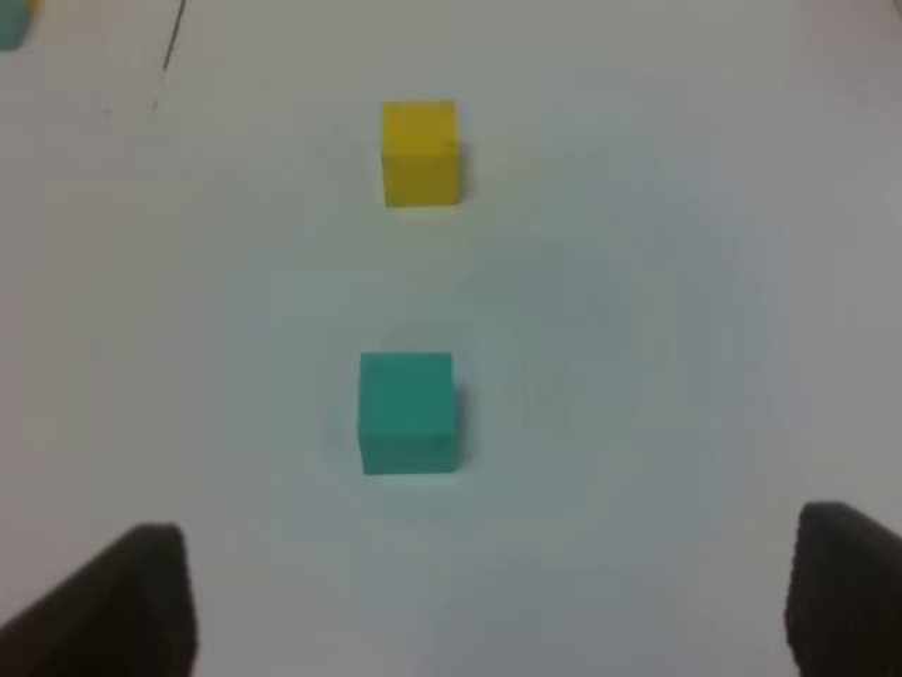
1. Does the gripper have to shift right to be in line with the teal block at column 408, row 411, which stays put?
Nope.
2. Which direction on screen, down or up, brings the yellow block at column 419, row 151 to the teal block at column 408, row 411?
down
